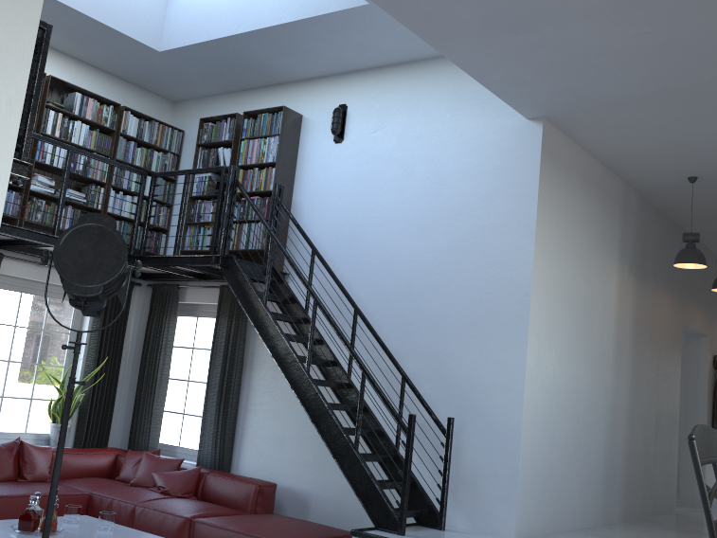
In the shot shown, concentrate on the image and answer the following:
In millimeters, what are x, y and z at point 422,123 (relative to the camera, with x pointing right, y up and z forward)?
(582, 1313, 7536)

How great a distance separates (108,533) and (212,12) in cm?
464

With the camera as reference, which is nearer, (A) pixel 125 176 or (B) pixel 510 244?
(B) pixel 510 244

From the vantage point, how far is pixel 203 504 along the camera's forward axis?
7233 mm

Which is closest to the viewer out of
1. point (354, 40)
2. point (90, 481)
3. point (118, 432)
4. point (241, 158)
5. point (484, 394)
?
point (484, 394)

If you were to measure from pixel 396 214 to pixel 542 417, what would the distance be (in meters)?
2.15

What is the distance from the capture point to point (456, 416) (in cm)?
682

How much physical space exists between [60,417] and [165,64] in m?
3.72

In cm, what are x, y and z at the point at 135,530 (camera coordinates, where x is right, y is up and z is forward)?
(-171, -201, 652)

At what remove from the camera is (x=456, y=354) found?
6923 mm

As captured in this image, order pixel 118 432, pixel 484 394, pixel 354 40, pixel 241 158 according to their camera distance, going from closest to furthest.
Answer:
pixel 484 394 < pixel 354 40 < pixel 241 158 < pixel 118 432

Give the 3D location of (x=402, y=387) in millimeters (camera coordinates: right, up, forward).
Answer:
(350, -955, 6815)

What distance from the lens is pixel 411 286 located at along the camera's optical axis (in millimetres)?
7293

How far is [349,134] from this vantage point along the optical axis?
26.3ft

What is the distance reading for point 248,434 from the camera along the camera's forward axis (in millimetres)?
8063

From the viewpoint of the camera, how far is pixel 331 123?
8.18m

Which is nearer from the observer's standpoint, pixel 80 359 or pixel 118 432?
pixel 80 359

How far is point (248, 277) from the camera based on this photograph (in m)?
7.30

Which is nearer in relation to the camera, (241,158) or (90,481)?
(90,481)

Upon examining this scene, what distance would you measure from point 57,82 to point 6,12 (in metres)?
5.55

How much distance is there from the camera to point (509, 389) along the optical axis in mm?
6597

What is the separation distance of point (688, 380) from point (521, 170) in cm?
567

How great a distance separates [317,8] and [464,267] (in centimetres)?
250
